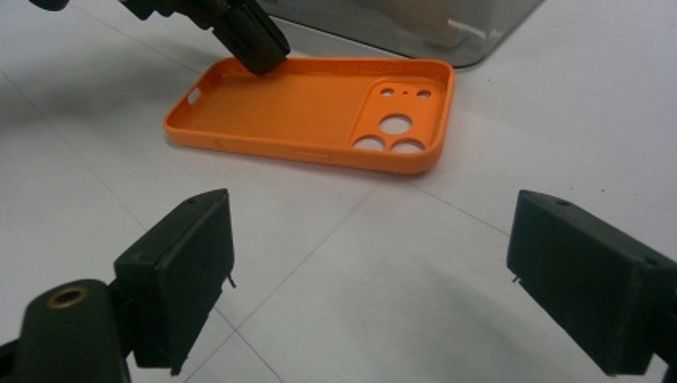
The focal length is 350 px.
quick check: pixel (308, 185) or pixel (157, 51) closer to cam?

pixel (308, 185)

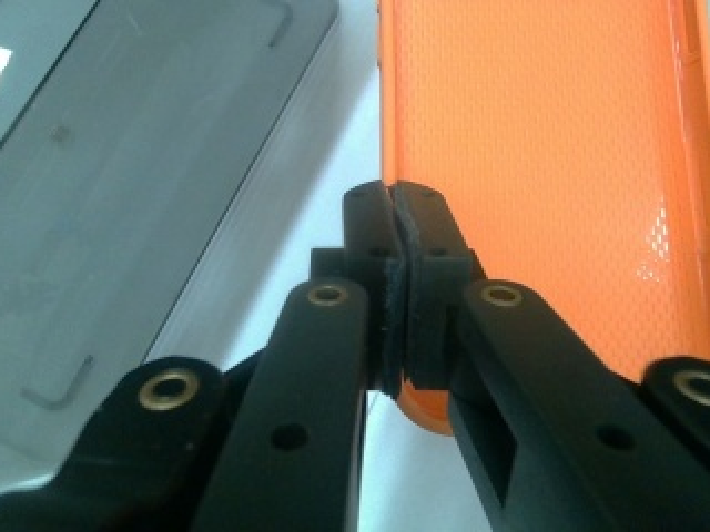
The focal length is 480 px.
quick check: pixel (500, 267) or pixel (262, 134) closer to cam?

pixel (500, 267)

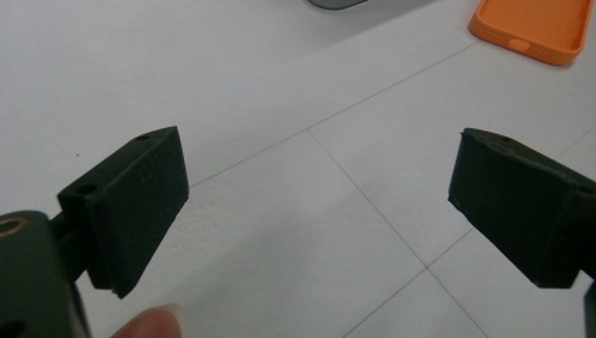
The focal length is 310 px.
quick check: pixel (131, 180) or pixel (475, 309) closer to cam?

pixel (131, 180)

